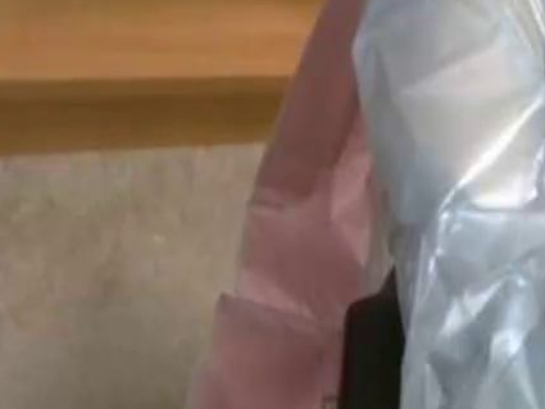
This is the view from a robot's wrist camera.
**Find the distance between the surface at x=226, y=45 and the surface at x=10, y=273. (Unit: mm)**
177

**Give the depth of the surface at x=168, y=373 relative to the camera. (Unit: mm)**
407

**Please tell me the depth of the surface at x=173, y=127 as seen from the camera. (Unit: mm)**
465

